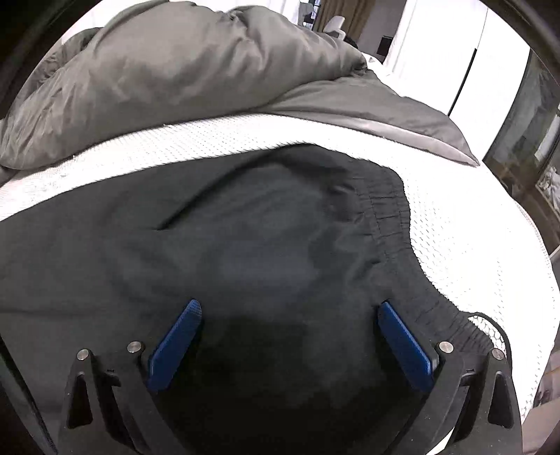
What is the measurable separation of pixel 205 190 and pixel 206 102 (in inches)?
10.49

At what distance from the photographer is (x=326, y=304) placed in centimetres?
12.2

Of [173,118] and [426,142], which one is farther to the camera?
[426,142]

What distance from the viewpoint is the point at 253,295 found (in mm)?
123

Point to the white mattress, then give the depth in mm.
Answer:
(455, 224), 225 mm

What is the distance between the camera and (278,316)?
0.117 metres

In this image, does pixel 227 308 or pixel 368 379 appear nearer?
pixel 368 379

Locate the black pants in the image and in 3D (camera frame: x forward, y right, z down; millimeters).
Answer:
(244, 245), at (142, -30, 4)

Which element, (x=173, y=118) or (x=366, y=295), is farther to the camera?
(x=173, y=118)

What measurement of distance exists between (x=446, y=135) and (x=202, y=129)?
0.562 m

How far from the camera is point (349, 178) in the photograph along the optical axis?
0.509 feet

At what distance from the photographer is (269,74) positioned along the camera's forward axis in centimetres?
30.8

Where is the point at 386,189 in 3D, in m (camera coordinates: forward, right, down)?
(0.155, 0.076, -0.040)

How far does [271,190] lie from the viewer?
163mm

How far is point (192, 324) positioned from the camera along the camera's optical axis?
0.323 feet

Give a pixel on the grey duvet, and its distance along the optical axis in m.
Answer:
(182,81), 0.251 m

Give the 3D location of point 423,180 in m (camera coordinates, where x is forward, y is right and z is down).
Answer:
(0.283, 0.211, -0.093)

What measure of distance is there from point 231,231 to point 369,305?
10.4cm

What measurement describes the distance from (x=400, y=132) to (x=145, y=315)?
1.642ft

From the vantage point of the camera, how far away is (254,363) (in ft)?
0.331
